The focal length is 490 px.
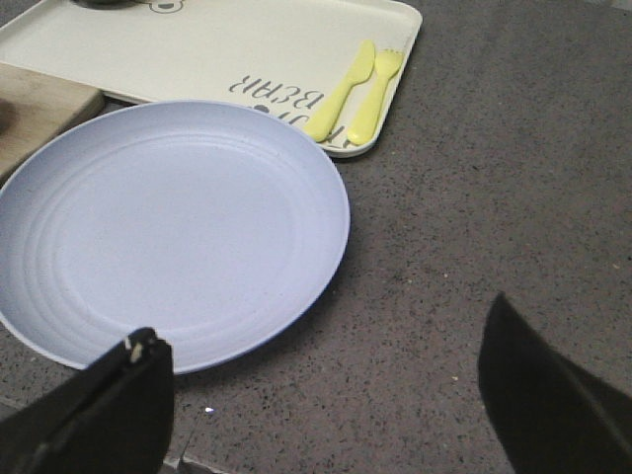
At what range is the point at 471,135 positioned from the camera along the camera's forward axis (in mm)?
425

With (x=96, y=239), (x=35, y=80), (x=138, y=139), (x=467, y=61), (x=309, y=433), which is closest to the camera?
(x=309, y=433)

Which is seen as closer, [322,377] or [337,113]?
[322,377]

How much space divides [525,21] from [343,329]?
459mm

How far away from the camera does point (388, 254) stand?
33.7 centimetres

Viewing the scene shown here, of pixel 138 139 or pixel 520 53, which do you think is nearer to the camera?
pixel 138 139

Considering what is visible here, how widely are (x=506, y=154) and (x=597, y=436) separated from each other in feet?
1.221

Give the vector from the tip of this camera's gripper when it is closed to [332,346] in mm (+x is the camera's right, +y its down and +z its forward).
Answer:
(9, 40, 174)

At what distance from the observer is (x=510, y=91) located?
472mm

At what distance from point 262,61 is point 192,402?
1.083 feet

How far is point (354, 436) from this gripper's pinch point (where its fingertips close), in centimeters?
16.3

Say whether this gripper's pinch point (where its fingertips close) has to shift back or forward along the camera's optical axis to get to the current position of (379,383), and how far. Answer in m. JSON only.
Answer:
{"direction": "forward", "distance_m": 0.161}

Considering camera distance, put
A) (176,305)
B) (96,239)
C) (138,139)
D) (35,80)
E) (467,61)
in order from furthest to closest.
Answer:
(467,61)
(35,80)
(138,139)
(96,239)
(176,305)

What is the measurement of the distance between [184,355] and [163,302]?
0.046m

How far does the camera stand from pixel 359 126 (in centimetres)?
41.0

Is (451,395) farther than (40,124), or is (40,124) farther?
(40,124)

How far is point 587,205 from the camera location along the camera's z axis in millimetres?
377

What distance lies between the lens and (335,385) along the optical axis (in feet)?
0.903

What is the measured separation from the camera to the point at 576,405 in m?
0.077

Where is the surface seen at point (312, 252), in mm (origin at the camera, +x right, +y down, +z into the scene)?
(0, 18, 320)

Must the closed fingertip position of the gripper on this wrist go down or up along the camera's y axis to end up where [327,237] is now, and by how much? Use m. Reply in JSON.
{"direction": "up", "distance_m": 0.024}

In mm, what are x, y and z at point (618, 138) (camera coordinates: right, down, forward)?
(270, -77, 433)

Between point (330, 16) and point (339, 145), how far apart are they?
214 millimetres

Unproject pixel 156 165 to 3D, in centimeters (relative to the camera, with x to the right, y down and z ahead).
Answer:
(-12.0, -4.6, 37.3)

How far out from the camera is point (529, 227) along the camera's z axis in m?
0.360

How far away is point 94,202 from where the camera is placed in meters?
0.346

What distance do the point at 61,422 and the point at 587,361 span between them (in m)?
0.301
